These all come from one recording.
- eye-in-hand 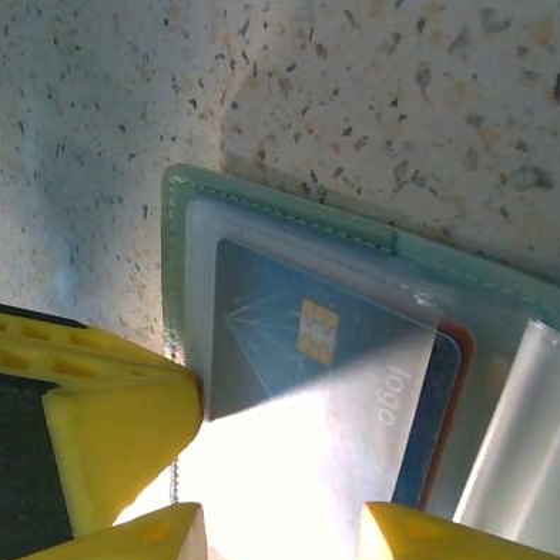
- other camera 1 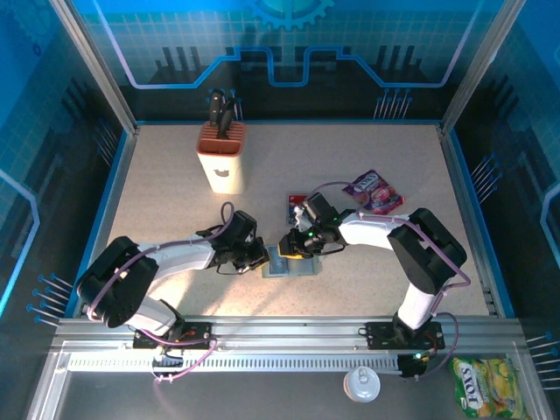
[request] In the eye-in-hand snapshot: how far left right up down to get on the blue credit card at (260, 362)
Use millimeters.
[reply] left: 4 and up: 14
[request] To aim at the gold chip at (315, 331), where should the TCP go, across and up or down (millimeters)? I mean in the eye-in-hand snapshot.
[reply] right: 6 and up: 26
